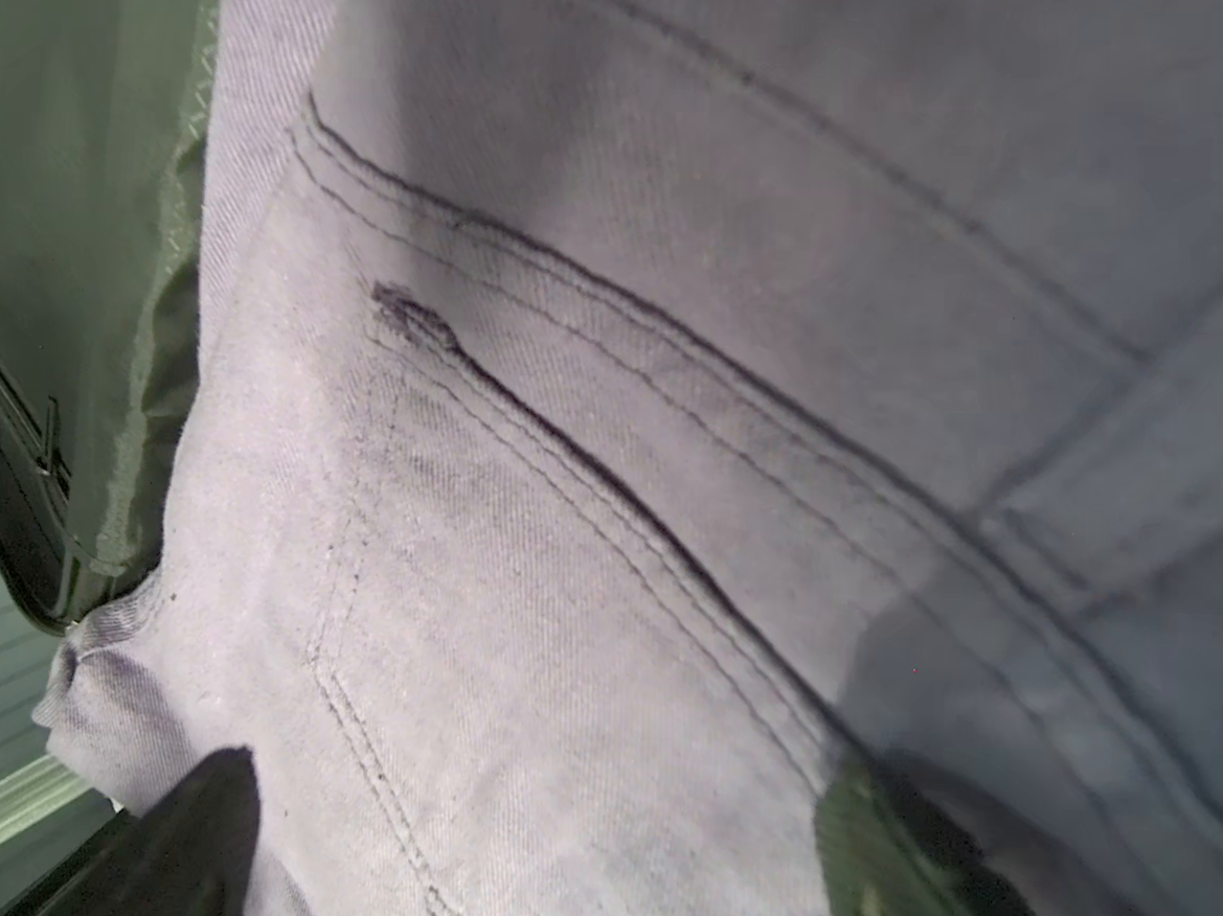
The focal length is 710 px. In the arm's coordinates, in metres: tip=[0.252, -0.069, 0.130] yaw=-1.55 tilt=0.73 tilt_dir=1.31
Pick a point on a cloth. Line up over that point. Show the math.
Cloth: at (892, 315)
Where the gripper would land: (651, 673)
Error right in the image ≈ 0.030 m
Error up in the image ≈ 0.059 m
Image right, in the arm's axes = (cos(yaw), sin(yaw)) = (cos(-1.55), sin(-1.55)) = (0.021, -1.000)
Image up, in the arm's axes = (-sin(yaw), cos(yaw)) = (1.000, 0.021)
Move = error right * image right + error up * image up = 0.030 * (0.021, -1.000) + 0.059 * (1.000, 0.021) = (0.060, -0.029) m
New position = tip + move = (0.252, -0.069) + (0.060, -0.029) = (0.312, -0.098) m
Distance to move = sqrt(0.060^2 + (-0.029)^2) = 0.067 m
Lined up before moving (within 0.02 m)? 0.067 >= 0.02, so no
